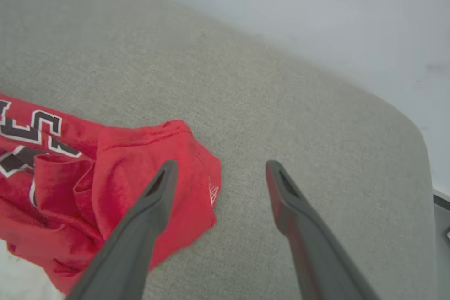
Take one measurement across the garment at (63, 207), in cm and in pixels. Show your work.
Real size ≈ 13.2 cm
Endpoints: (52, 281), (78, 118)
Size in the image = √((78 − 52)² + (281 − 118)²) = 165 px
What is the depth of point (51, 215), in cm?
14.2
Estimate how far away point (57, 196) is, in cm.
15.0
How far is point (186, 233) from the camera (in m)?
0.197
